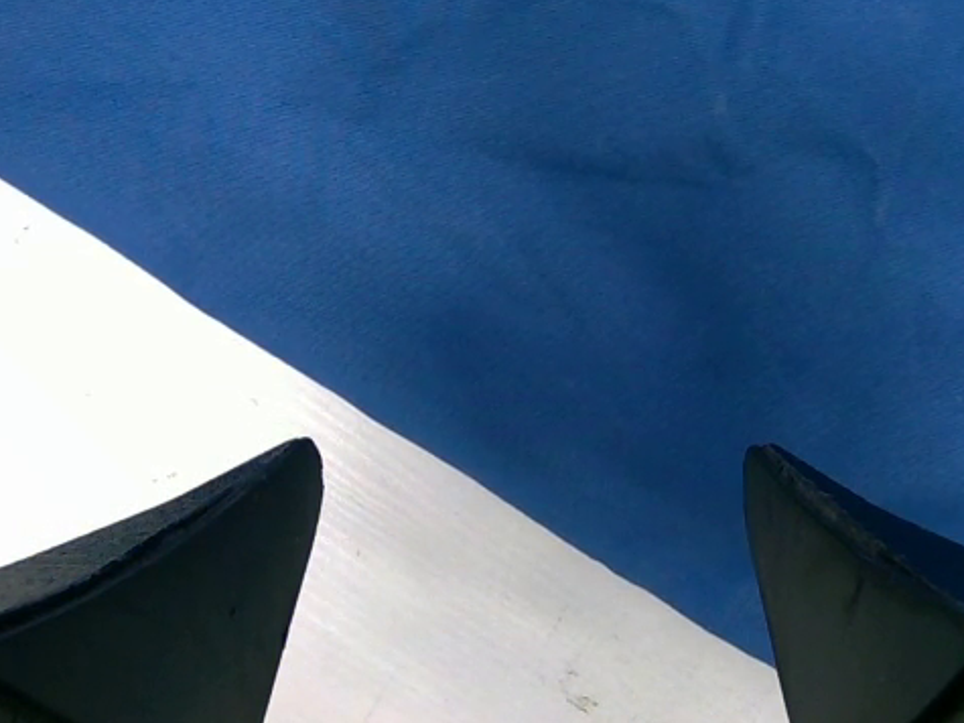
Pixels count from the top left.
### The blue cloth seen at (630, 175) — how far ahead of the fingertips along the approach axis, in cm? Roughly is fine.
The blue cloth seen at (630, 175): 7 cm.

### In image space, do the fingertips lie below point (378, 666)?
No.

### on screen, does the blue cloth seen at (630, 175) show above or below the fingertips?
In the shot, the blue cloth seen at (630, 175) is above the fingertips.

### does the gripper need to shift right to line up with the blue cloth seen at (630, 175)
yes

